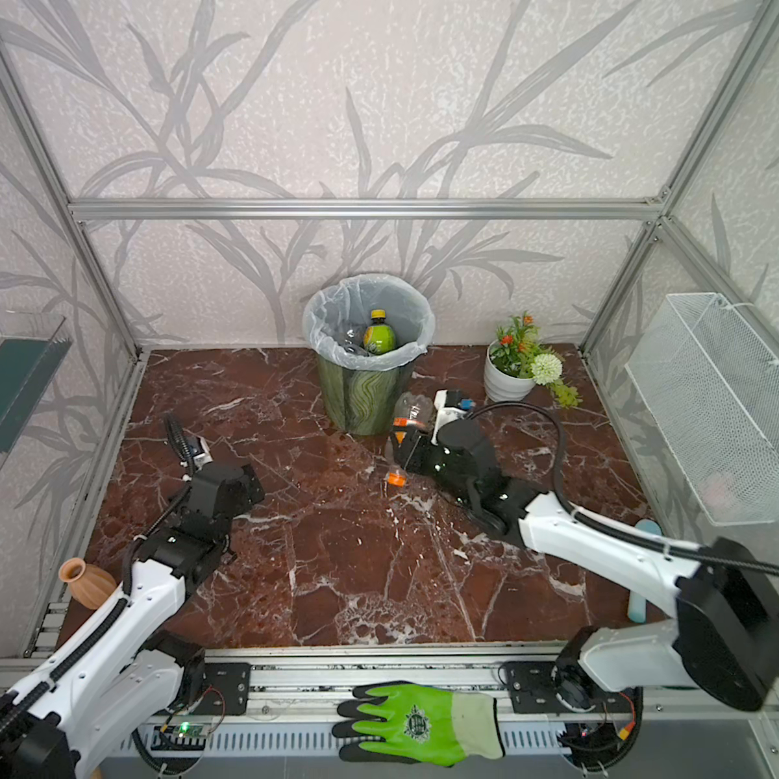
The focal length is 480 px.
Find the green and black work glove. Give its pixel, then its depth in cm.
(406, 722), 70.8 cm
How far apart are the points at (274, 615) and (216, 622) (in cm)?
10.0
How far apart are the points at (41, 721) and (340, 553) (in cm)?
55.4
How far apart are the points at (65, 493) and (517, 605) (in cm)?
90.5
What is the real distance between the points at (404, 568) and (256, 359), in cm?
62.6
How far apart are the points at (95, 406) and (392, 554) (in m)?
0.747
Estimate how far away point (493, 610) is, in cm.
83.1
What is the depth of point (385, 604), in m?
0.838
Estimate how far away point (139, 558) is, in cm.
56.9
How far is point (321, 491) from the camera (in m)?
0.975
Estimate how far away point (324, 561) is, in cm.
88.8
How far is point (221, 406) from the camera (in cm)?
112.0
